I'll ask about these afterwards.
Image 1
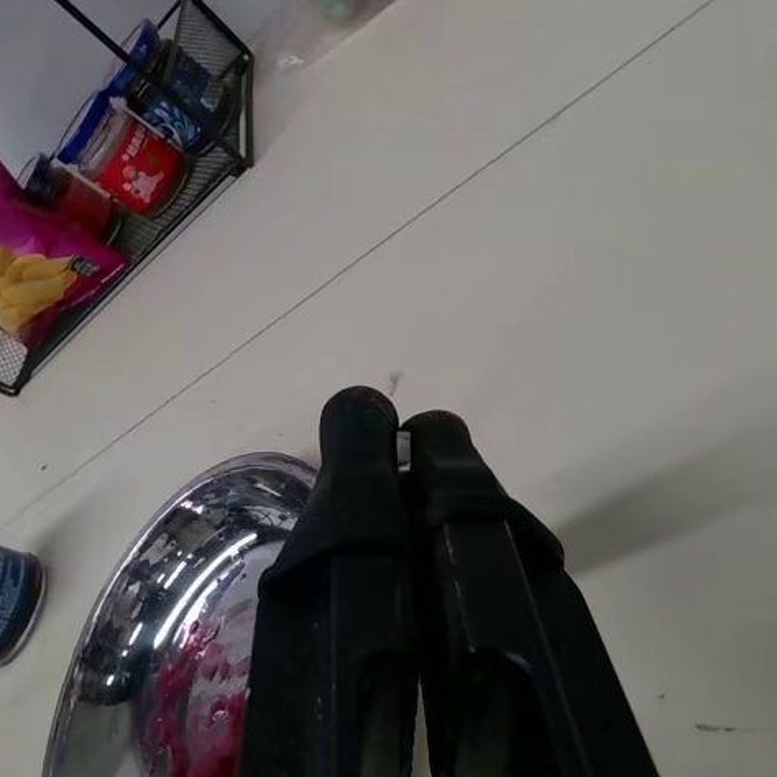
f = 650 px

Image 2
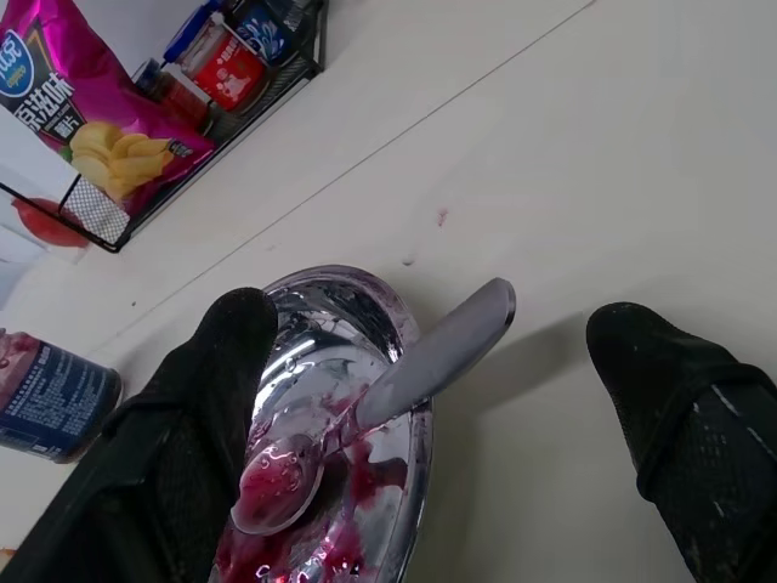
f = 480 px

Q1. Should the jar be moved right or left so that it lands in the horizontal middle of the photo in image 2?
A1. Right.

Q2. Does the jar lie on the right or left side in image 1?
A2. Left.

